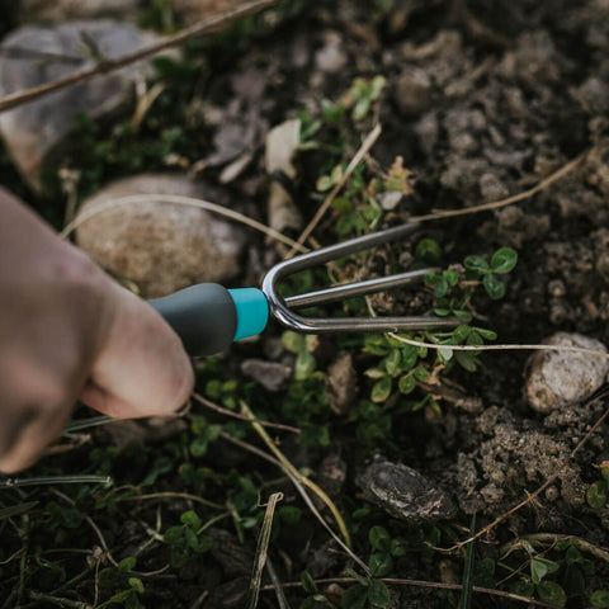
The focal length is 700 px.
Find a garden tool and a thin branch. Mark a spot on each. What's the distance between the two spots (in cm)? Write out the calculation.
Garden tool: pixel (254, 306), depth ≈ 34.2 cm
Thin branch: pixel (179, 202), depth ≈ 49.8 cm
Offset across the image ≈ 9.8 cm
Depth offset = 49.8 - 34.2 = 15.6 cm
Straight-line distance = √(offset across the image² + depth offset²) = √(9.8² + 15.6²) = 18.4 cm
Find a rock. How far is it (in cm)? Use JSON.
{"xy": [160, 236], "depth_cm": 49.0}
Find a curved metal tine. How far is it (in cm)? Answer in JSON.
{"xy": [352, 321], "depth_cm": 38.6}
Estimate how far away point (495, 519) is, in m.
0.385
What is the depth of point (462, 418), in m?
0.418
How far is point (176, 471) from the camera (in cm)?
44.9
